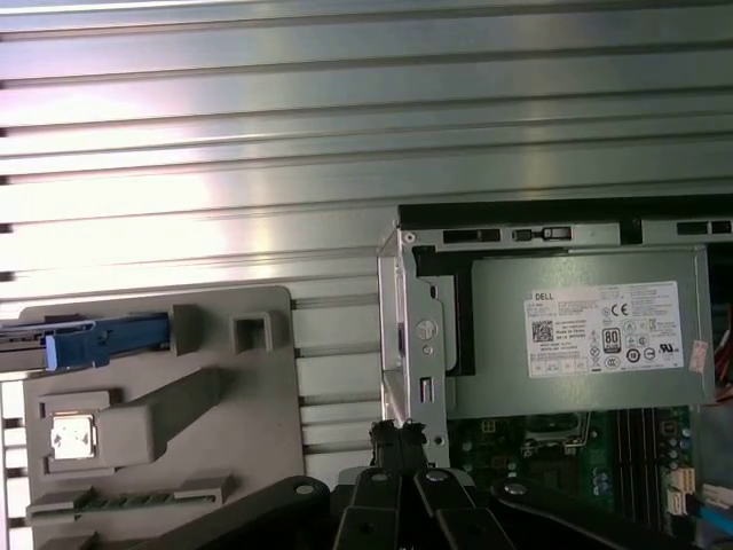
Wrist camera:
Input: distance the spot at pixel (722,189) and the blue rail at (109,337)
Use cm.
Output: 48.0
Input: How far away from the viewer does the blue rail at (109,337) sit? Use cm.
Output: 24.6
Input: 62 cm — is the spot at pixel (506,142) closer than that to the camera?
Output: yes
Input: Which of the two, the spot at pixel (611,458) or the spot at pixel (395,523), is further from the camera?
Output: spot at pixel (611,458)
Input: I'm wondering how far the spot at pixel (146,400) is from the spot at pixel (611,458). Use cm.
Output: 34.0
Input: Estimate the distance from the camera to the spot at pixel (722,189). Use cm.
Output: 38.5
